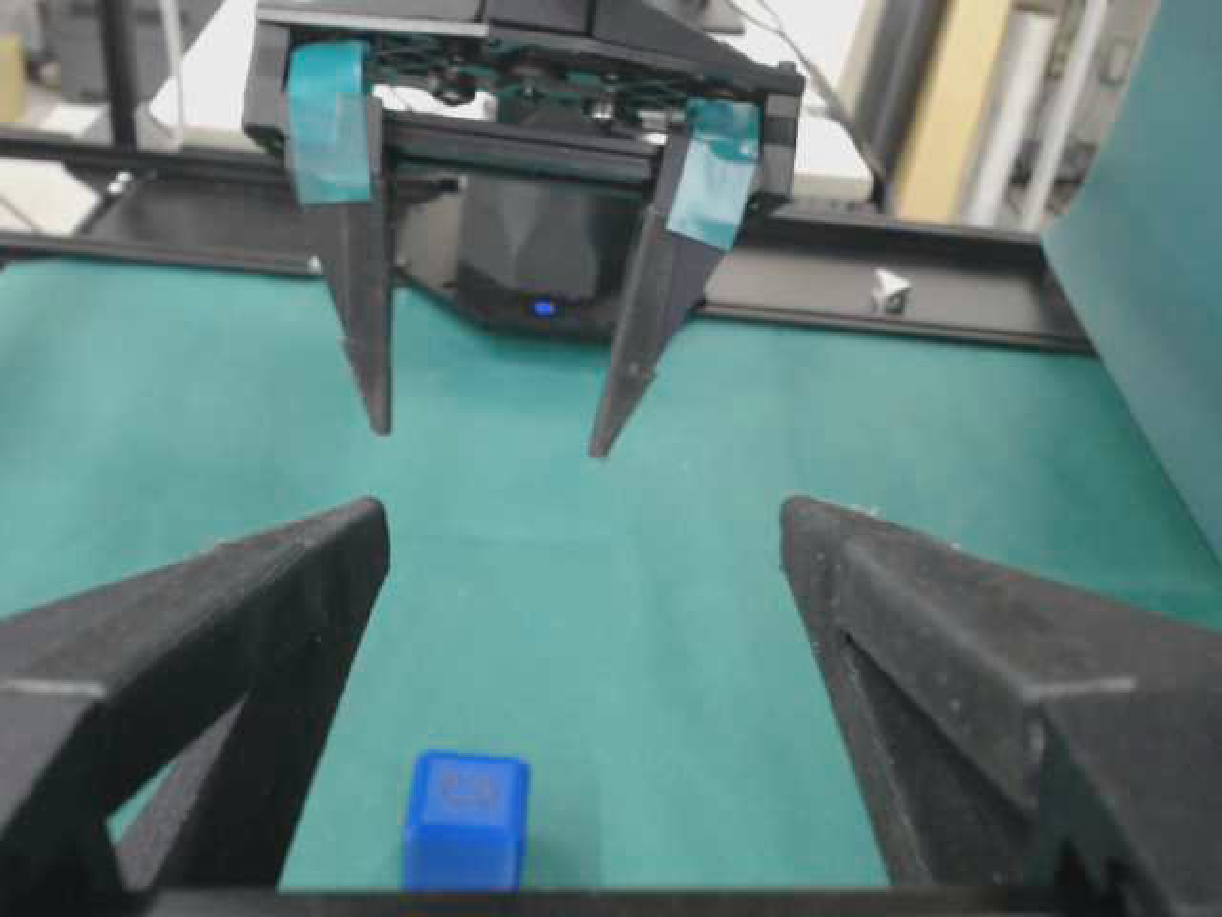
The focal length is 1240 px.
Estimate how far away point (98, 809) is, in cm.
8.3
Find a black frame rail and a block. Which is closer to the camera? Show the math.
Black frame rail: at (917, 308), depth: about 81.9 cm
Block: at (468, 820), depth: about 40.3 cm
Compare the depths: 40.3 < 81.9
Closer to the camera: block
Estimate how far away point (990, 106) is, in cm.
193.0
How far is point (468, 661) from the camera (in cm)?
51.9
